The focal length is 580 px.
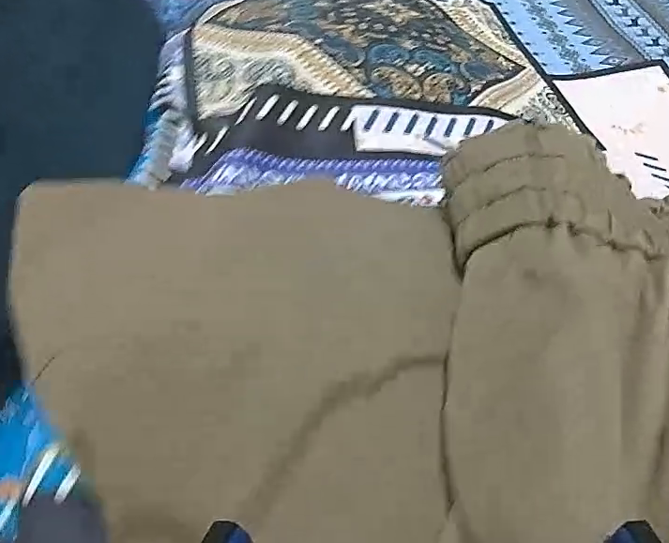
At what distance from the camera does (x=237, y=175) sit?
22.6 cm

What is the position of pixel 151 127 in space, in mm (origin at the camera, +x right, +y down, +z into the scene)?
(-88, -71, 261)

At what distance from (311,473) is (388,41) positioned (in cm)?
25.0

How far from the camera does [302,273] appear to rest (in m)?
0.14

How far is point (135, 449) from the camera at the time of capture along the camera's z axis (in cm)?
11.1

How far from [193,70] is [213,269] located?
0.17 meters

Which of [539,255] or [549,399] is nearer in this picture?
[549,399]

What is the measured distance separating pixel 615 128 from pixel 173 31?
0.937ft

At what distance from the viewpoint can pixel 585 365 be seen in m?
0.12

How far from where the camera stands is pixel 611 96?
1.144 ft

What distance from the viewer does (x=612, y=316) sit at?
0.443ft

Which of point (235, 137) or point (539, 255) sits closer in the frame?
point (539, 255)

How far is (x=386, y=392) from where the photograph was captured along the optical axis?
125 mm

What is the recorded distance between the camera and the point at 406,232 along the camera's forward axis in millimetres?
163

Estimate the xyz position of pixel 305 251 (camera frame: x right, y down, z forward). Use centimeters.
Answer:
(-0.8, -0.5, 15.0)

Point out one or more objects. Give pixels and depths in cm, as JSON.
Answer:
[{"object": "patchwork bedspread", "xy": [389, 6], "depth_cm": 32.3}, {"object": "olive pants", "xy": [427, 381], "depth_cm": 12.7}]

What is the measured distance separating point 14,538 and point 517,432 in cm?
12.9

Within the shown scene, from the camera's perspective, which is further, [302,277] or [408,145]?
[408,145]
